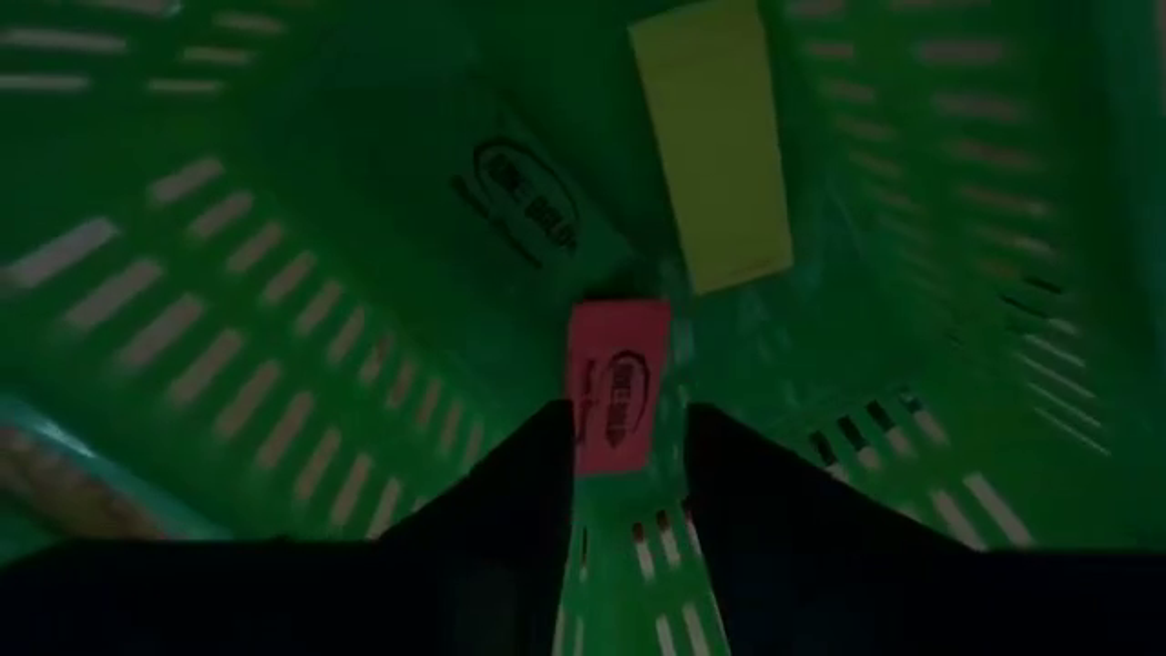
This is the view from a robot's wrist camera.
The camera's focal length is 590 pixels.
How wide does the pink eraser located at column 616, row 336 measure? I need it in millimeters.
19 millimeters
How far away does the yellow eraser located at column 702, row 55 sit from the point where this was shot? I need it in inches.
3.8 inches
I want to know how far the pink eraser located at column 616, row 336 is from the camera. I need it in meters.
0.115 meters
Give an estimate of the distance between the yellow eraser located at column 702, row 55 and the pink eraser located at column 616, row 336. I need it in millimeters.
52 millimeters
